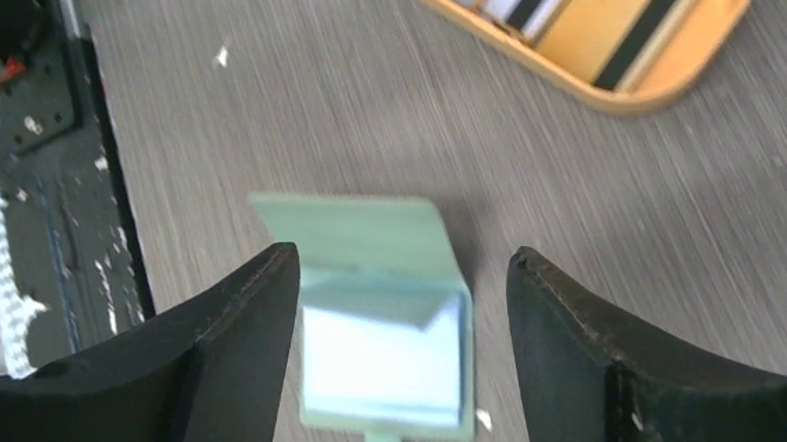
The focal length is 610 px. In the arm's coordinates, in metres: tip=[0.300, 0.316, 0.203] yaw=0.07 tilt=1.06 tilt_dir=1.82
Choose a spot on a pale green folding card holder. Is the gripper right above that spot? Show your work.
Pale green folding card holder: at (382, 276)
Going straight down, the gripper lands at: (508, 272)
Offset right in the image ~ -0.067 m
Offset up in the image ~ -0.001 m
Image right, in the arm's axes = (cos(yaw), sin(yaw)) = (cos(0.07), sin(0.07)) = (0.998, 0.070)
Image up, in the arm's axes = (-sin(yaw), cos(yaw)) = (-0.070, 0.998)
Move = offset right * image right + offset up * image up = -0.067 * (0.998, 0.070) + (-0.001) * (-0.070, 0.998) = (-0.067, -0.006) m
New position = tip + move = (0.300, 0.316) + (-0.067, -0.006) = (0.233, 0.310) m
Length of the move = sqrt((-0.067)**2 + (-0.006)**2) = 0.067 m
Lined up (within 0.02 m)? 0.067 >= 0.02, so no
